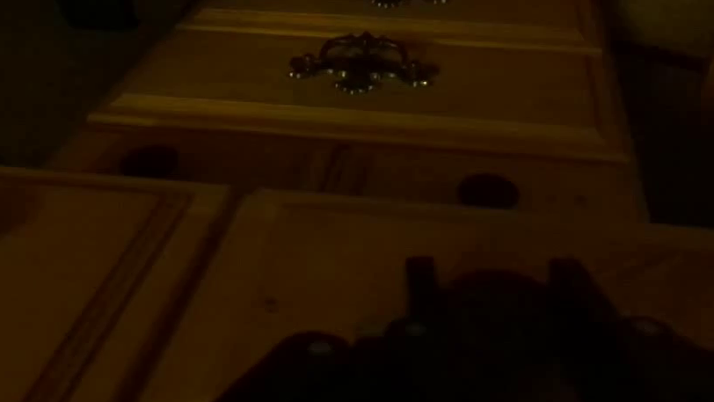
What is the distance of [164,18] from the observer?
82.1 centimetres

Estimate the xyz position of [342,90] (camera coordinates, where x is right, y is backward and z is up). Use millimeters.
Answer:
(-10, -448, 76)

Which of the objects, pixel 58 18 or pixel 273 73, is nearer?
pixel 273 73

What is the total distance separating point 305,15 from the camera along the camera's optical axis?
0.547 m

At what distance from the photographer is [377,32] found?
0.522m

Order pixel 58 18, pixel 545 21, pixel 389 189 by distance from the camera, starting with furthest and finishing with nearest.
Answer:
pixel 58 18 > pixel 545 21 > pixel 389 189

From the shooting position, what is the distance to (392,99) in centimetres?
43.8

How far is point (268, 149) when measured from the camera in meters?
0.406

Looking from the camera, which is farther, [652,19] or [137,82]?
[652,19]

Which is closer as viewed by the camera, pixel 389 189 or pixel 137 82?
pixel 389 189

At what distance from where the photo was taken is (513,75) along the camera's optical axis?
463 mm

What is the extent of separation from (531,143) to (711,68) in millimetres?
106

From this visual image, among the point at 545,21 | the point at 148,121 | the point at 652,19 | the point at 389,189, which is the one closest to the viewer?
the point at 389,189

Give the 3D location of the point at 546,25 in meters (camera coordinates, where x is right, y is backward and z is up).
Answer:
(0.156, -0.531, 0.145)

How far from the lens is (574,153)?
1.278 ft

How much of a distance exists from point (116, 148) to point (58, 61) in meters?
0.559

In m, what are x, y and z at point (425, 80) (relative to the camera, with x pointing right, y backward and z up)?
(0.048, -0.453, 0.084)

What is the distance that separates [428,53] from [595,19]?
0.167 meters

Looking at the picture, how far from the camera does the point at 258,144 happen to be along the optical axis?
16.14 inches

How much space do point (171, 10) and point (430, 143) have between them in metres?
0.532

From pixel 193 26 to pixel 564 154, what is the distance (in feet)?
1.052

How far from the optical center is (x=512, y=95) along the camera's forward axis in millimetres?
441

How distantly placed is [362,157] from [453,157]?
55mm
